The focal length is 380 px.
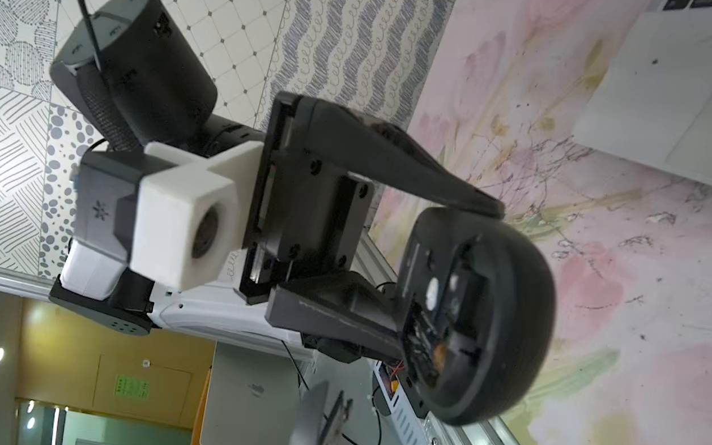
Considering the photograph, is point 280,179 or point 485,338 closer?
point 485,338

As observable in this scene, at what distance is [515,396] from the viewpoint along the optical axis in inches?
4.28

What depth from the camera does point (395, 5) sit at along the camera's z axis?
687 mm

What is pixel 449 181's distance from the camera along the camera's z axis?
15.5 cm

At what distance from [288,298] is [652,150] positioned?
273 millimetres

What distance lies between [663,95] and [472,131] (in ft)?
0.748

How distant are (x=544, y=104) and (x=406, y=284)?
32.6 centimetres

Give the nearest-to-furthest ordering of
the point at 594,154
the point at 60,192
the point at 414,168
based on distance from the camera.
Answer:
the point at 414,168, the point at 594,154, the point at 60,192

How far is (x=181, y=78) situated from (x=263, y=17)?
507 millimetres

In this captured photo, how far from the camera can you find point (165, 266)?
0.360 feet

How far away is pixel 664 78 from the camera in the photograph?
0.309 m

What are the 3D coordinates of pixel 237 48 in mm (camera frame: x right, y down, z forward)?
(-203, -272, 635)

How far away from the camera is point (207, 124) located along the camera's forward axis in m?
0.221

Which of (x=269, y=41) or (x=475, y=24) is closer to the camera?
(x=475, y=24)

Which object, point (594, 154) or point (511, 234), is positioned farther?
point (594, 154)

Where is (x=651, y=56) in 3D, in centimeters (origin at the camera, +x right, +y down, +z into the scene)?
(20.7, -10.9, 32.4)

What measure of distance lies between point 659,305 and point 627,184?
0.282 feet

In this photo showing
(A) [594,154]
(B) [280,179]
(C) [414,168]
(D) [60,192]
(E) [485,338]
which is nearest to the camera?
(E) [485,338]

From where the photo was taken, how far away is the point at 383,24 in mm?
690

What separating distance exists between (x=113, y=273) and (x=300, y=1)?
0.498 metres

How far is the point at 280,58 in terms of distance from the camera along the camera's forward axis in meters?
0.658

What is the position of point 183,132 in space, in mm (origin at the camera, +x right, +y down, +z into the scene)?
(-97, -47, 204)

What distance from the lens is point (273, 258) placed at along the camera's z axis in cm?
18.7
